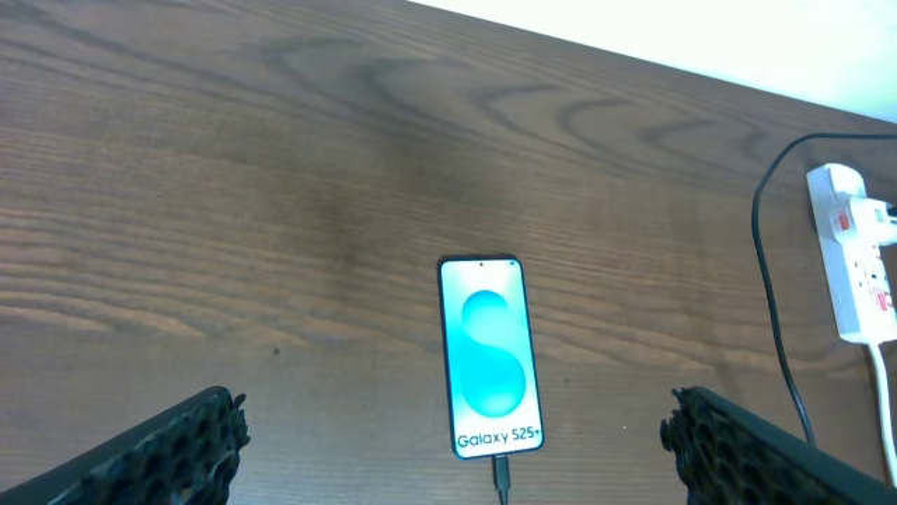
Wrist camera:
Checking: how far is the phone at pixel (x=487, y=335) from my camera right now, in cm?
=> Depth: 37.4 cm.
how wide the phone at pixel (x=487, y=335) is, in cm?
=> Best guess: 7.4 cm.
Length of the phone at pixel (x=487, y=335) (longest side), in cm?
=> Approximately 15.7 cm.
